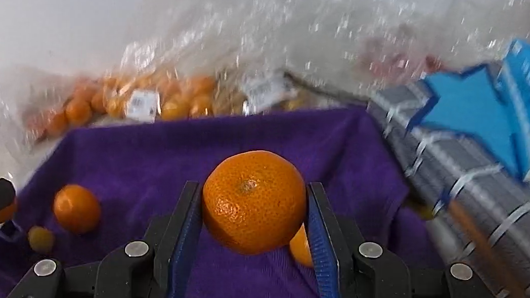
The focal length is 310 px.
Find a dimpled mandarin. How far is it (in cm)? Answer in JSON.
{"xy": [254, 200], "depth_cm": 10.0}
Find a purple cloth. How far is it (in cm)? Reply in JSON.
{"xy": [180, 155], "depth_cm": 30.2}
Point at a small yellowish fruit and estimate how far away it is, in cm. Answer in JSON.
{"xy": [41, 239], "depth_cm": 20.4}
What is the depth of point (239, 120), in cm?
29.3
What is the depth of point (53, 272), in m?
0.060
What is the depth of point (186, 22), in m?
0.404
